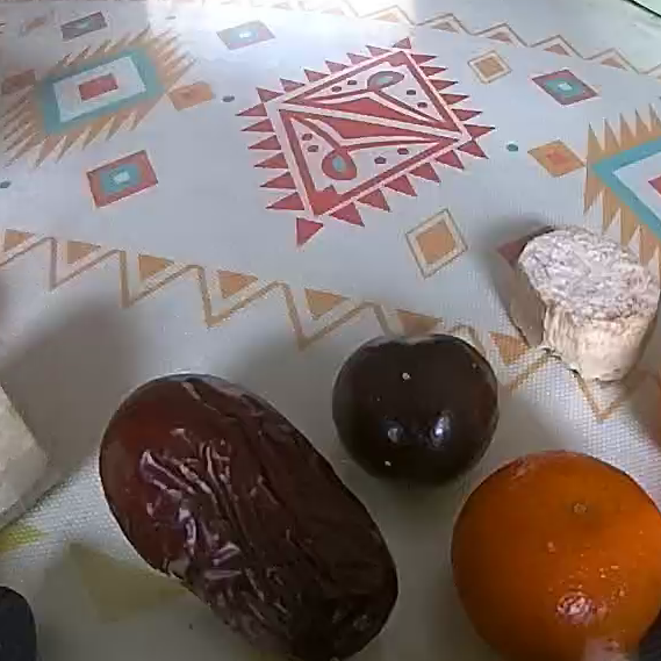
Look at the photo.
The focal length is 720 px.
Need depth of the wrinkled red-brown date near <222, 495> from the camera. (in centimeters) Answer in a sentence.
Relative to the camera, the wrinkled red-brown date near <222, 495> sits at a depth of 9.6 centimeters.

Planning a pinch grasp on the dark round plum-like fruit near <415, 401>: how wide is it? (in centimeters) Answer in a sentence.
The physical width of the dark round plum-like fruit near <415, 401> comes out to 2.8 centimeters.

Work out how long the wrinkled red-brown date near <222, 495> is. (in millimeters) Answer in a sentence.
The estimated length of the wrinkled red-brown date near <222, 495> is 50 millimeters.

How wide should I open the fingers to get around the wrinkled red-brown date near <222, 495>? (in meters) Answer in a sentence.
The real-world width of the wrinkled red-brown date near <222, 495> is close to 0.028 meters.

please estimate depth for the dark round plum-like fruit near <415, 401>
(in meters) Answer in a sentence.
The dark round plum-like fruit near <415, 401> lies at roughly 0.115 meters from the camera.

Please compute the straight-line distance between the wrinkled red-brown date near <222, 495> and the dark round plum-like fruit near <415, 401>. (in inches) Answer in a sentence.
The real-world distance between the wrinkled red-brown date near <222, 495> and the dark round plum-like fruit near <415, 401> is approximately 1.4 inches.

